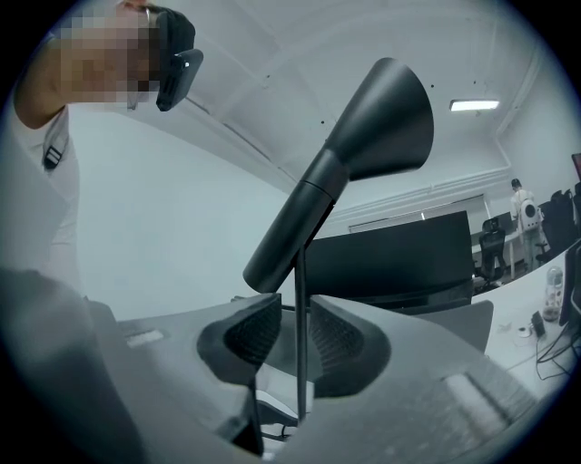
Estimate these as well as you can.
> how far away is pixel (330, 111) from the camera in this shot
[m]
Depth: 1.902 meters.
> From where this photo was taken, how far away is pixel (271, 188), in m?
I'd say 2.573 meters.
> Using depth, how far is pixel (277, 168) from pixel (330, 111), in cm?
They're about 163.8 centimeters apart.
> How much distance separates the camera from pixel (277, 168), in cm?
The camera is 301.5 centimeters from pixel (277, 168).
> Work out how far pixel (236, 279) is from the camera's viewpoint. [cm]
Maybe 140.9 centimeters.
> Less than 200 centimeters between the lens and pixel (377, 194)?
No
